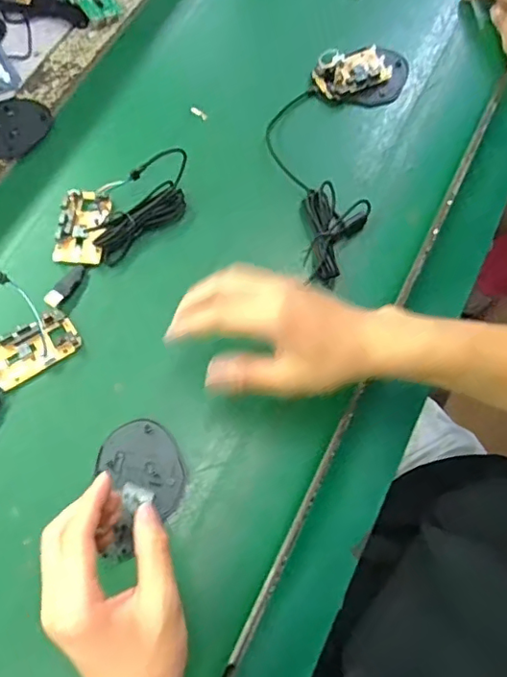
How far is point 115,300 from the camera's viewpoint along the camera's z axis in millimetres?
507

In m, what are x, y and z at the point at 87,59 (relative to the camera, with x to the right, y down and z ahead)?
(-0.189, -0.314, 0.629)

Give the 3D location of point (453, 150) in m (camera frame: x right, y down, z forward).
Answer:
(0.218, -0.204, 0.630)

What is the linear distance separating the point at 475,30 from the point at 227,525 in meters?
0.659

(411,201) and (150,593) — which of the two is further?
(411,201)

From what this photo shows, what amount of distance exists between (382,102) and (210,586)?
1.774ft

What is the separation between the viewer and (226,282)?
1.362ft

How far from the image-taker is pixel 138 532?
0.332 m

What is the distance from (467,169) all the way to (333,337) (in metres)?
0.312

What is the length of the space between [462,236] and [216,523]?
1.172 ft

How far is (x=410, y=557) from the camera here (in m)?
0.454

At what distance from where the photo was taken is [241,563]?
0.433 m

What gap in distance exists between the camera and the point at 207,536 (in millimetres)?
437

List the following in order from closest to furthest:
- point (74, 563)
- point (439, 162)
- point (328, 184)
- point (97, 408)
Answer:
point (74, 563)
point (97, 408)
point (328, 184)
point (439, 162)

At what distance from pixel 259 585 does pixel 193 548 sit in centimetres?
6.0

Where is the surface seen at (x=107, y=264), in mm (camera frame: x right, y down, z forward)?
(-141, -69, 522)

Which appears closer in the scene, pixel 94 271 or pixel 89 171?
pixel 94 271

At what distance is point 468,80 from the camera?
26.14 inches

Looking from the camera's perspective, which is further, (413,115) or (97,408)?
(413,115)

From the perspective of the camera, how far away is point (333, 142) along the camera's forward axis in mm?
602

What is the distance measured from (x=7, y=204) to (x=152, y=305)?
0.603 feet

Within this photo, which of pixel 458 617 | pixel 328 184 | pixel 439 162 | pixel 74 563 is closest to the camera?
pixel 74 563

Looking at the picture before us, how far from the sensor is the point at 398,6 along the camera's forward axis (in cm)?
71.3
